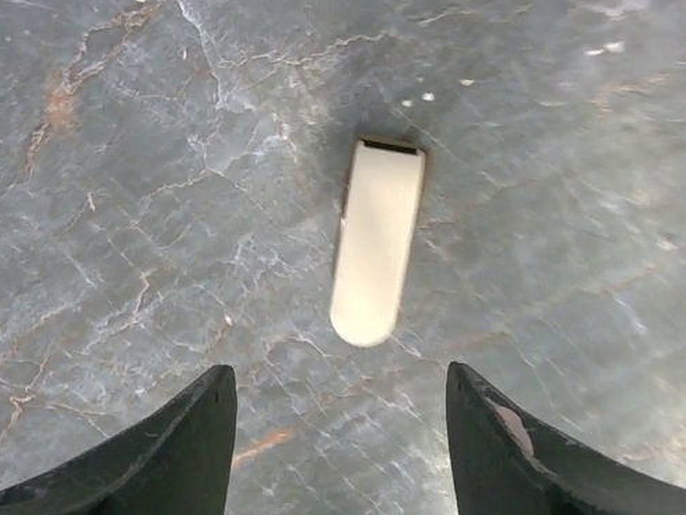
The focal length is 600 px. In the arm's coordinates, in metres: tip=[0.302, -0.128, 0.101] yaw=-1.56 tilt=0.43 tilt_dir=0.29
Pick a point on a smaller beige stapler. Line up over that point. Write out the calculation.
Smaller beige stapler: at (376, 231)
Going straight down, the gripper lands at: (359, 290)
Error right in the picture ≈ 0.004 m
Error up in the picture ≈ 0.018 m
Picture right, in the arm's axes = (cos(yaw), sin(yaw)) = (cos(-1.56), sin(-1.56)) = (0.011, -1.000)
Picture up, in the arm's axes = (-sin(yaw), cos(yaw)) = (1.000, 0.011)
Move = error right × picture right + error up × picture up = 0.004 × (0.011, -1.000) + 0.018 × (1.000, 0.011) = (0.018, -0.004) m
Goal = tip + move = (0.302, -0.128) + (0.018, -0.004) = (0.320, -0.132) m
Length of the move = √(0.018² + (-0.004)²) = 0.018 m
Lined up already (within 0.02 m)? 0.018 < 0.02, so yes
